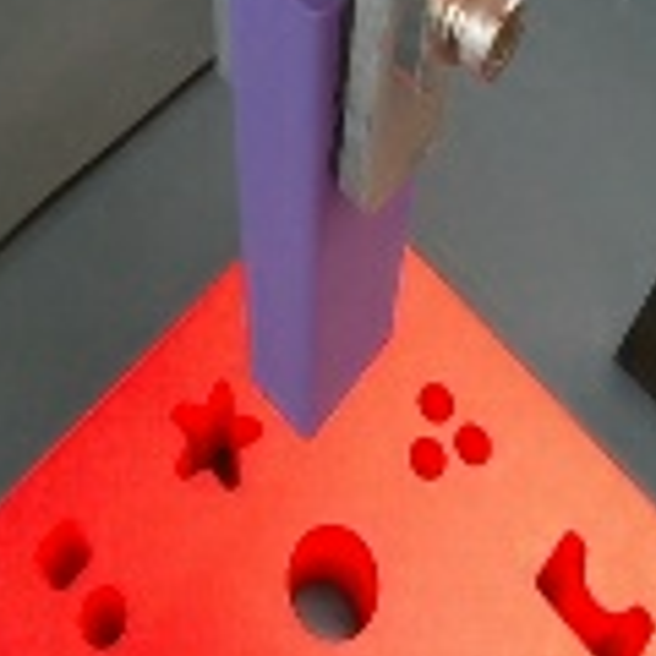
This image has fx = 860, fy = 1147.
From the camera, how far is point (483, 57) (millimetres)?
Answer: Around 116 mm.
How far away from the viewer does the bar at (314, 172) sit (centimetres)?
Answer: About 14.6 cm.
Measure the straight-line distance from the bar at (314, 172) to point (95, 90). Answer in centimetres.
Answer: Looks like 33.4 cm.
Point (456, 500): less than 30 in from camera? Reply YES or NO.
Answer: YES.
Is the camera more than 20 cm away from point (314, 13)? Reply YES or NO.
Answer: NO.
